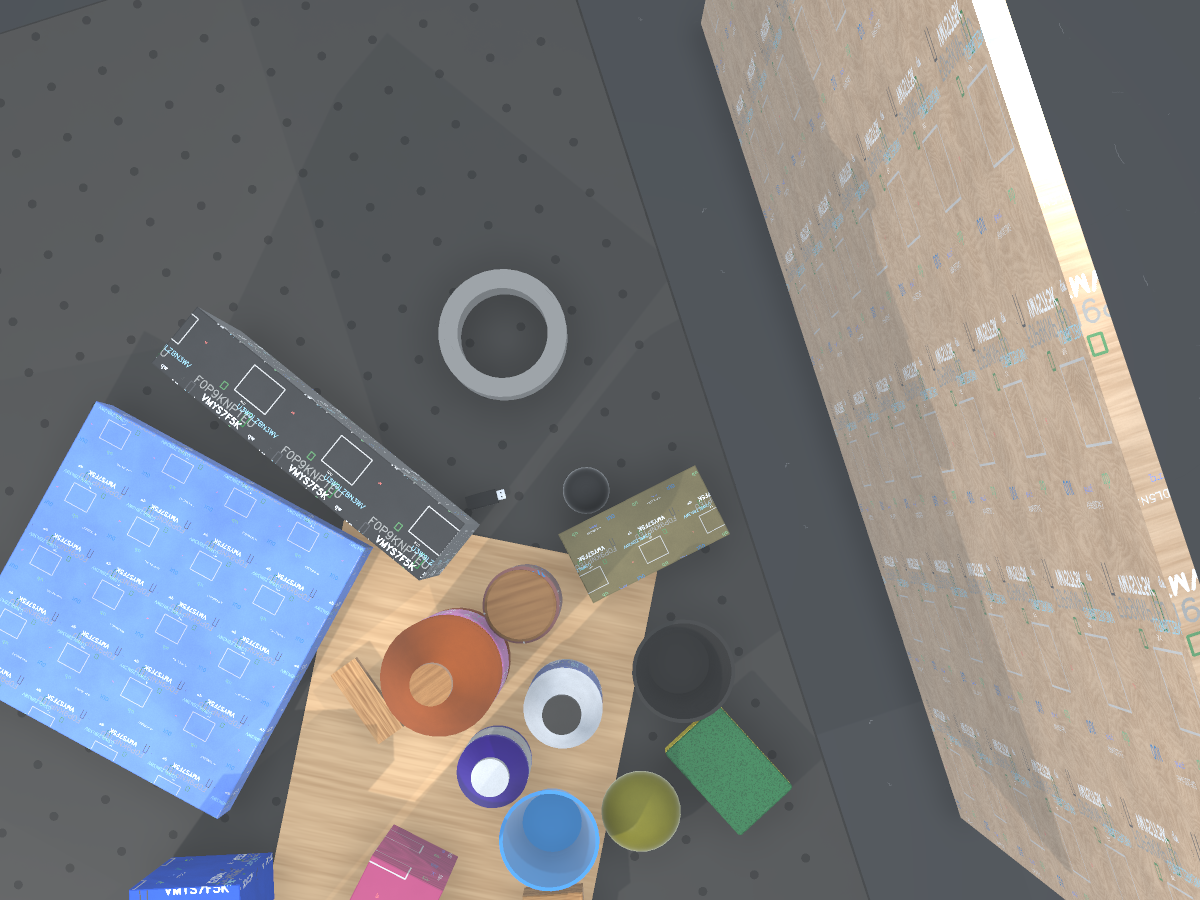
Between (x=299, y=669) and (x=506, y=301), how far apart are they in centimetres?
36.0

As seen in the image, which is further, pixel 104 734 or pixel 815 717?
pixel 815 717

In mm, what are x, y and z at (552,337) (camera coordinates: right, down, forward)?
(-40, -95, 1767)

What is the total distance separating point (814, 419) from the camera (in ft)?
8.81

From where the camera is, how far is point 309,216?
1820 mm

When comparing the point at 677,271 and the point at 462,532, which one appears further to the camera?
the point at 677,271

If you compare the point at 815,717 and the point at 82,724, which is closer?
the point at 82,724

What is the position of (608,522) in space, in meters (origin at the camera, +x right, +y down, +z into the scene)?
(0.007, 0.060, 1.735)

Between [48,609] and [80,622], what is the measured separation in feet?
0.09

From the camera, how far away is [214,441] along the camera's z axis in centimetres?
181.2

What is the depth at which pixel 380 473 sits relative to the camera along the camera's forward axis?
5.271 ft

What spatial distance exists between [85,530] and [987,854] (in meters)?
1.37

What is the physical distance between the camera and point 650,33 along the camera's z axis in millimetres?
2704

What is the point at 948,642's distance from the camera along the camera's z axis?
2.29 metres

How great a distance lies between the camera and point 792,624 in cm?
267.4

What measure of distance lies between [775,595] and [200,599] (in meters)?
1.09

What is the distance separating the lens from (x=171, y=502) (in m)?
1.75

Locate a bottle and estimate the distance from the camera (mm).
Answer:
(563, 704), 1607 mm
